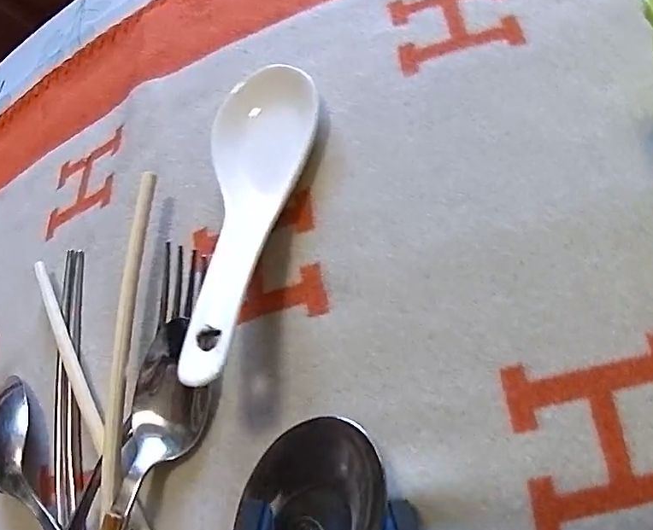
Question: i need the depth for the spot at column 384, row 148
(Unit: m) Digits only.
Answer: 0.164

Question: What depth does the camera see the smooth white china spoon @ column 251, row 192 at, in m? Digits only.
Answer: 0.167

Question: distance from camera to the spot at column 645, row 289, in m? Digits only.
Answer: 0.116

Question: For this image, is the camera closer to the spot at column 292, row 254 or not, when compared with the deep metal spoon @ column 323, row 518? Write 1 for yes and 0 for no.
Answer: 0

